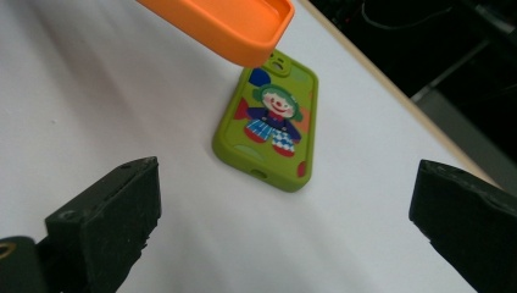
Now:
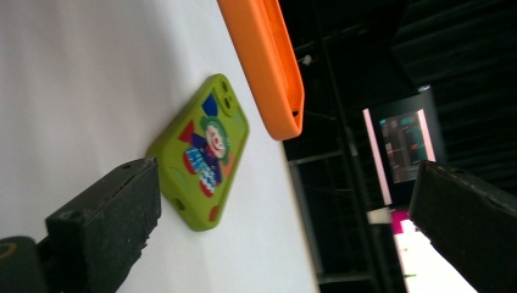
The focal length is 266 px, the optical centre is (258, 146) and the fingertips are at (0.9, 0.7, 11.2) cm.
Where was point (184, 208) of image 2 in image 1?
[266, 175]
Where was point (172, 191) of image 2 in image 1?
[246, 164]
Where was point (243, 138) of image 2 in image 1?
[313, 89]
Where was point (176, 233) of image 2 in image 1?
[269, 199]
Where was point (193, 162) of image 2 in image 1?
[258, 133]
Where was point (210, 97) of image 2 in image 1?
[255, 69]
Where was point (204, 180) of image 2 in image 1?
[278, 143]
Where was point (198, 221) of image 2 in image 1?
[287, 182]
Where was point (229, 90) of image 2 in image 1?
[276, 53]
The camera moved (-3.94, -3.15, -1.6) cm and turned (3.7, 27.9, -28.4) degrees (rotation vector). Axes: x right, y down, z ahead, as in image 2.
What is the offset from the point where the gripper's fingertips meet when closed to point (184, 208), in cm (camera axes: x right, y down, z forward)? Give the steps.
In image 1: (266, 175)
Lens distortion: small
Without the rotation = (266, 175) rotated by (-3.7, -27.9, 28.4) degrees = (110, 162)
Parallax in x = 110 - 184 = -74 px
Pixels from centre = 110 - 258 = -148 px
Depth = (focal length * move right - pixels from centre * move ahead) / parallax = (266 * (-3.94) - (-148) * (-1.6)) / (-74) = (-1048.04 - 236.8) / (-74) = -1284.84 / (-74) = 17.4 cm
Right of the camera = (x - centre x) * depth / focal length = (184 - 258) * 17.4 / 266 = -4.8 cm
Down from the camera = (y - centre y) * depth / focal length = (208 - 146) * 17.4 / 266 = 4.1 cm
From the fingertips = (right, down, depth) - fingertips = (-4.8, 4.1, 17.4) - (0.9, 0.7, 11.2) = (-5.7, 3.4, 6.2) cm
Would closing now pinch that exact spot? no
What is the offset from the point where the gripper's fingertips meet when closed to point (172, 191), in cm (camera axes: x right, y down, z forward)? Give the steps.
In image 1: (246, 164)
Lens distortion: small
Without the rotation = (246, 164) rotated by (-3.7, -27.9, 28.4) degrees = (93, 140)
Parallax in x = 93 - 172 = -79 px
Pixels from centre = 93 - 258 = -165 px
Depth = (focal length * move right - pixels from centre * move ahead) / parallax = (266 * (-3.94) - (-165) * (-1.6)) / (-79) = (-1048.04 - 264) / (-79) = -1312.04 / (-79) = 16.6 cm
Right of the camera = (x - centre x) * depth / focal length = (172 - 258) * 16.6 / 266 = -5.4 cm
Down from the camera = (y - centre y) * depth / focal length = (191 - 146) * 16.6 / 266 = 2.8 cm
From the fingertips = (right, down, depth) - fingertips = (-5.4, 2.8, 16.6) - (0.9, 0.7, 11.2) = (-6.3, 2.1, 5.4) cm
Would closing now pinch that exact spot? no
